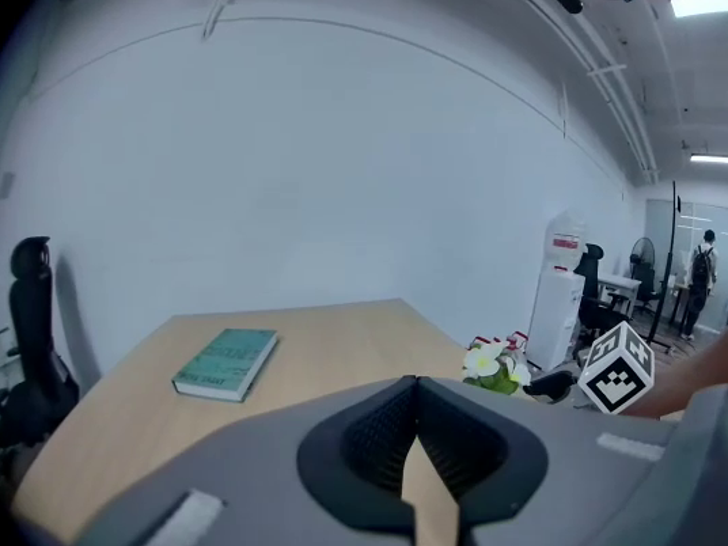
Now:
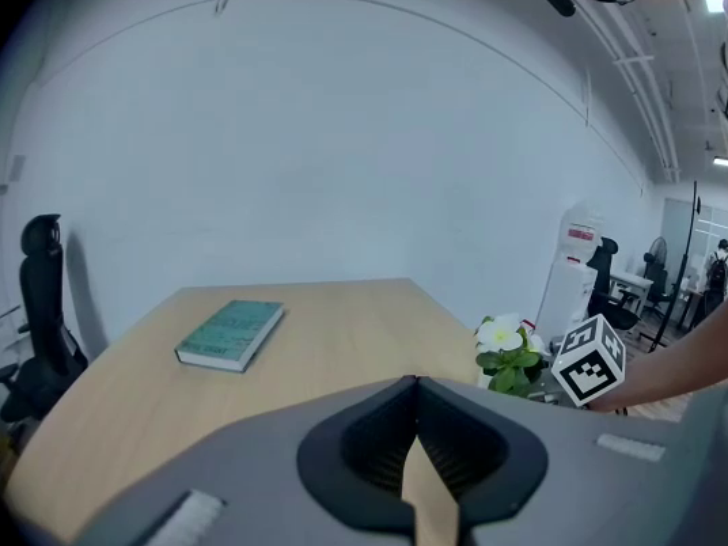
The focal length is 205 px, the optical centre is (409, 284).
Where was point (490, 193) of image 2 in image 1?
[475, 211]
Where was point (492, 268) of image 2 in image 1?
[481, 283]
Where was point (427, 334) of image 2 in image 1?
[421, 355]
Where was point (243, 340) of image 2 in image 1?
[240, 370]
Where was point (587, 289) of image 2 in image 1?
[576, 296]
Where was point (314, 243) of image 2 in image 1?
[305, 269]
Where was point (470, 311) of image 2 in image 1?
[462, 329]
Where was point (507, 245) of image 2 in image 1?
[494, 259]
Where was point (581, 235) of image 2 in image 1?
[566, 244]
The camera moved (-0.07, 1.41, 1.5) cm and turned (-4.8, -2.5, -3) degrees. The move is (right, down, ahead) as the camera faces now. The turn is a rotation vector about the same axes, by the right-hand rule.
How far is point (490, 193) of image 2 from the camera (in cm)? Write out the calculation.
Match in image 1: (475, 211)
Lens distortion: too large to triangulate
Depth by eye ≈ 100.8 cm
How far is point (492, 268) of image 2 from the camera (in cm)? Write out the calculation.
Match in image 1: (481, 283)
Lens distortion: small
Without the rotation = (481, 283) rotated by (4.8, 2.5, 3) degrees = (492, 270)
Parallax in y = 270 - 268 = 2 px, too small to triangulate
Depth by eye ≈ 117.9 cm
